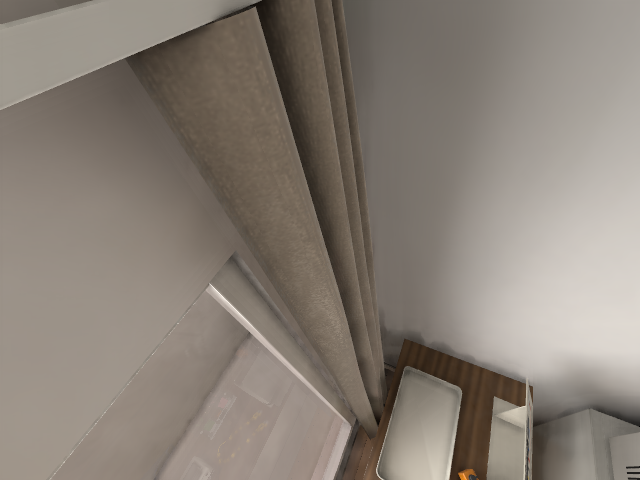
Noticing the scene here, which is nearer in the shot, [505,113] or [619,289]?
[505,113]

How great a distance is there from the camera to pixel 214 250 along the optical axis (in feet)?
1.297

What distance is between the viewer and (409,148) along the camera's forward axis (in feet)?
2.103

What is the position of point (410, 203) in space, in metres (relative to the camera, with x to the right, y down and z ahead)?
(0.271, -0.109, 0.767)

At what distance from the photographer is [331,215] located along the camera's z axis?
0.424m

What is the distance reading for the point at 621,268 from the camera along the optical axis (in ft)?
2.041

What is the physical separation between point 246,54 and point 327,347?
587 millimetres

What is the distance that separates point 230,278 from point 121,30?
39.1 cm

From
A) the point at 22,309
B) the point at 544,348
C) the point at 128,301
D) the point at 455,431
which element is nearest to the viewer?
the point at 22,309

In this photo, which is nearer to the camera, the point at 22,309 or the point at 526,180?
the point at 22,309

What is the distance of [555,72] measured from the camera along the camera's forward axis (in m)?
0.427

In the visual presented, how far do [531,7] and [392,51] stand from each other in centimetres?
21.5

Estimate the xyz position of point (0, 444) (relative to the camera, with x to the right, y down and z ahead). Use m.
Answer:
(-0.288, 0.185, 0.231)

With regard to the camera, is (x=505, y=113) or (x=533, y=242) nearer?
(x=505, y=113)

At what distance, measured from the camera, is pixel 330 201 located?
15.86 inches

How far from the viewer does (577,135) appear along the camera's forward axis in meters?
0.474

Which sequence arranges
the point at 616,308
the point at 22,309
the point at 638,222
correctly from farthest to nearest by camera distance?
1. the point at 616,308
2. the point at 638,222
3. the point at 22,309

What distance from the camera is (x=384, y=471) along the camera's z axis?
113.1cm

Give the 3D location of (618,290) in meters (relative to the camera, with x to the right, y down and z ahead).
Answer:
(0.779, 0.132, 0.669)

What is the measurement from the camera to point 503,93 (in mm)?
478

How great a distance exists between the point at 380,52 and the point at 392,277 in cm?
82.3

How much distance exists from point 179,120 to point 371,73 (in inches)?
19.05

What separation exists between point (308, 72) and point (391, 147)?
1.426ft
